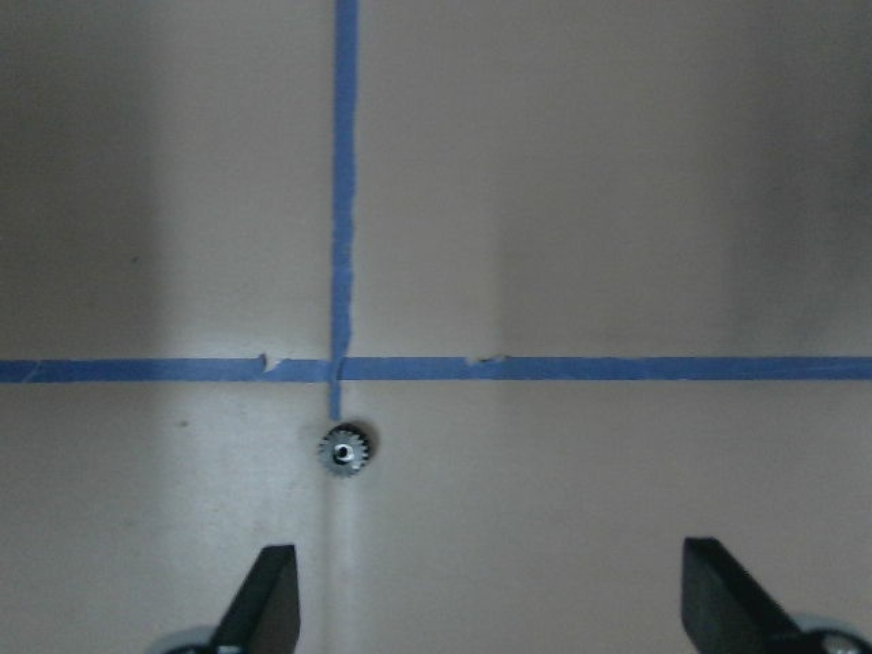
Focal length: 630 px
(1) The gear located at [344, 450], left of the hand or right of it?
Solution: left
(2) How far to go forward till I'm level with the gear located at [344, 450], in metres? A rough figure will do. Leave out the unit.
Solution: 0.12
